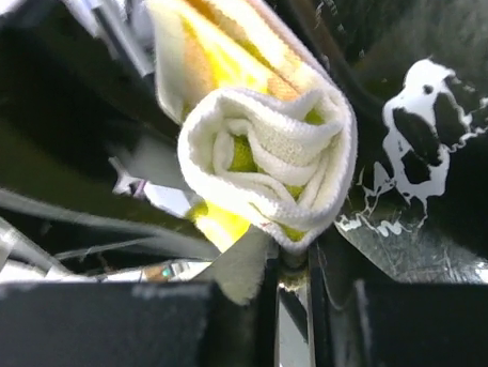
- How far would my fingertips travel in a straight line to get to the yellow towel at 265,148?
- 0.044 metres
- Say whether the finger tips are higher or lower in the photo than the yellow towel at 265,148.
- lower
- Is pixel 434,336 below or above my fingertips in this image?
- below
